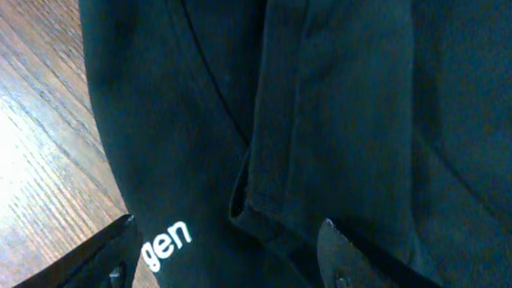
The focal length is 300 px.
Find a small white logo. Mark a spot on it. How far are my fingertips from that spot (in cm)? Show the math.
Where the fingertips would meet: at (228, 231), depth ≈ 9.5 cm
Small white logo: at (156, 250), depth ≈ 11.8 cm
Ahead = object depth - fingertip depth = 11.8 - 9.5 = 2.3 cm
Right of the fingertips ≈ -2.9 cm
Down from the fingertips ≈ 1.7 cm
Total distance = √(ahead² + right² + down²) = √(2.3² + (-2.9)² + 1.7²) = 4.1 cm
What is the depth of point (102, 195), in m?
0.133
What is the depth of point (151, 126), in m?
0.124
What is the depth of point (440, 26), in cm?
14.9
